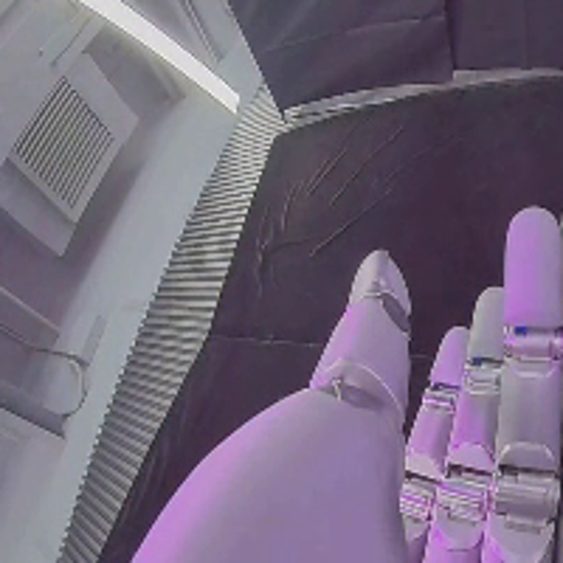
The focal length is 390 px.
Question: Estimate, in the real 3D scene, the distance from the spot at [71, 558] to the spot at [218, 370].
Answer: Approx. 33.6 inches

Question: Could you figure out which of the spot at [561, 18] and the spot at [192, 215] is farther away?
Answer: The spot at [192, 215]

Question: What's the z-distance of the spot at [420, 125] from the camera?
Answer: Approx. 45.2 inches

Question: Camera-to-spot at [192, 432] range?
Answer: Approx. 42.4 inches

